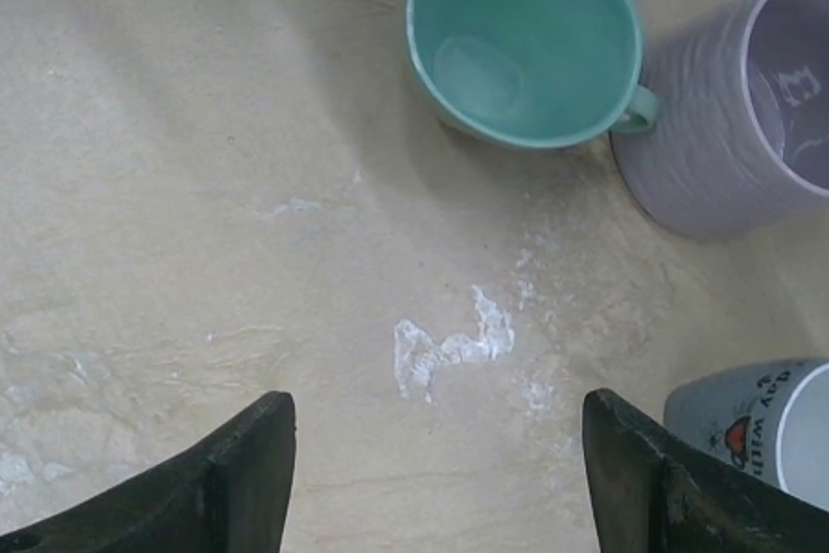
<question>Would rotating the camera to the left push the handle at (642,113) further from the centre of view?
[A] yes [B] no</question>
<answer>[A]</answer>
<question>Suppose the picture is spun 180°: on which side of the handle does the grey cup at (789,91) land, right or left?
[A] left [B] right</question>
<answer>[A]</answer>
<question>Which half of the frame is the better place to drop a tool that must not touch the grey cup, left or right?
[A] left [B] right</question>
<answer>[A]</answer>
